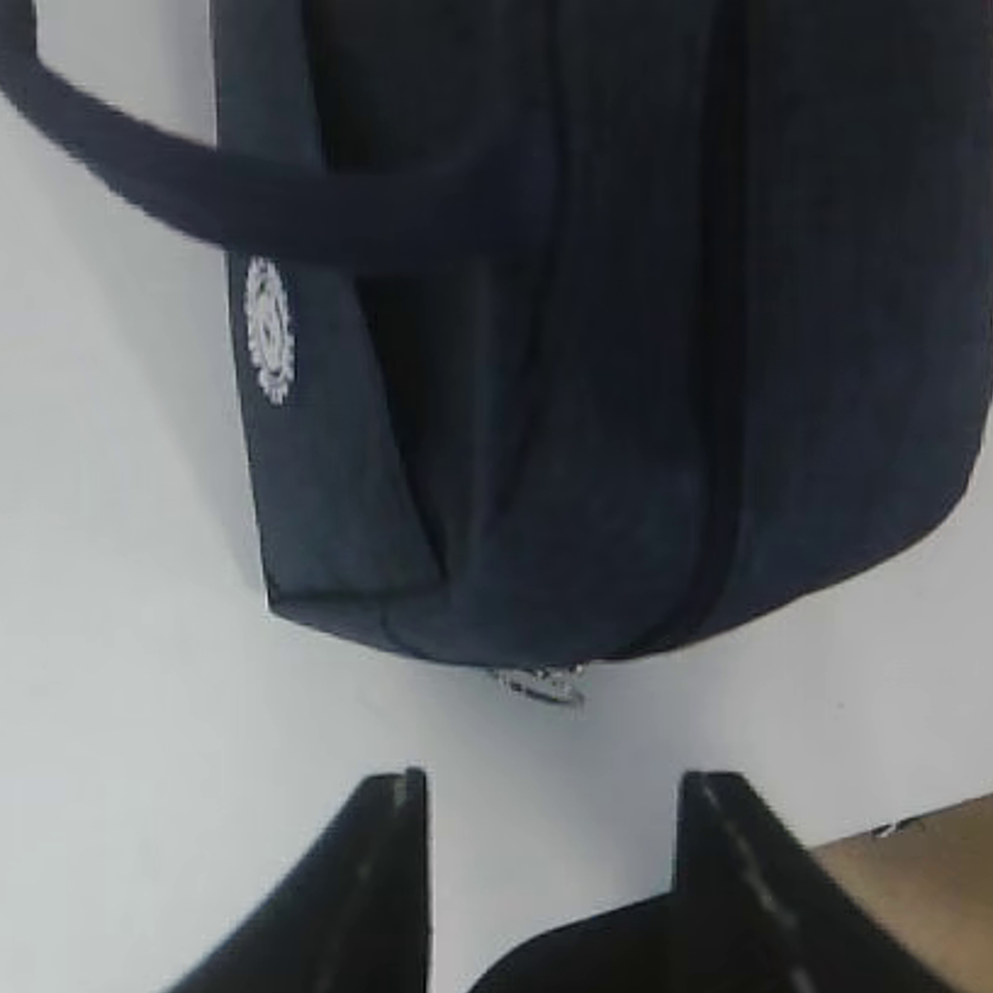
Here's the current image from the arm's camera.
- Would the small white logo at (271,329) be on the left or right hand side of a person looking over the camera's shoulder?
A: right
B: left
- B
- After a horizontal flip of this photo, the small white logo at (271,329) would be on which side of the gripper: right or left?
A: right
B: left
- A
